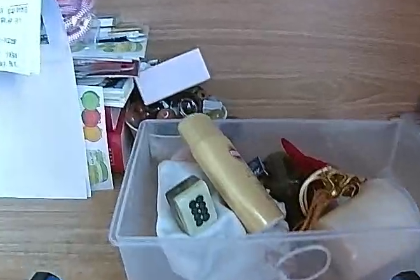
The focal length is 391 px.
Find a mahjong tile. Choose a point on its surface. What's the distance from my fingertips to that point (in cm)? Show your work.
Where the fingertips would meet: at (226, 268), depth ≈ 13.1 cm
Mahjong tile: at (193, 204), depth ≈ 25.2 cm
Forward = object depth - fingertip depth = 25.2 - 13.1 = 12.1 cm
Right of the fingertips ≈ -2.1 cm
Down from the fingertips ≈ -1.0 cm
Straight-line distance = √(forward² + right² + down²) = √(12.1² + (-2.1)² + (-1.0)²) = 12.3 cm
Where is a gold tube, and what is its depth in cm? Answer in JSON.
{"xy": [230, 173], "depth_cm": 27.5}
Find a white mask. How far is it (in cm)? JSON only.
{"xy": [200, 263], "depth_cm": 22.9}
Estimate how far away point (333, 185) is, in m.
0.293
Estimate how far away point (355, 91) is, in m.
0.478
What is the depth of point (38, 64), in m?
0.248
